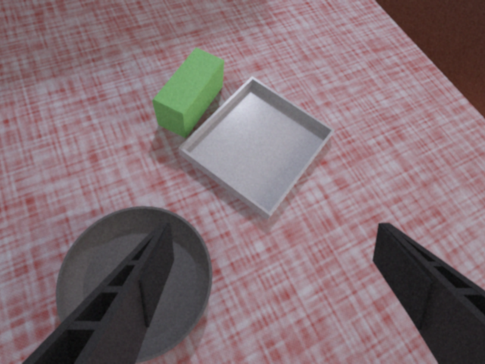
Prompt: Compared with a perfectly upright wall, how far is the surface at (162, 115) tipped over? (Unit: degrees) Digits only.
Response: 0

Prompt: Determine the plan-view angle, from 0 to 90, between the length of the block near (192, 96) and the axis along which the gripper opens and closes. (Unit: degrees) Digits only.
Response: 64

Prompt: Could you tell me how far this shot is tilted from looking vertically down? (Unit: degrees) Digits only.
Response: 25

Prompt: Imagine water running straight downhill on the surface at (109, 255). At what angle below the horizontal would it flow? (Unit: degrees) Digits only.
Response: 0

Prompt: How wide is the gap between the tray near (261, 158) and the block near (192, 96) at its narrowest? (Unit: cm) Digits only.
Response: 0.8

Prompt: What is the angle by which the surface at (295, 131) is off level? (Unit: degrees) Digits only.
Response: 0

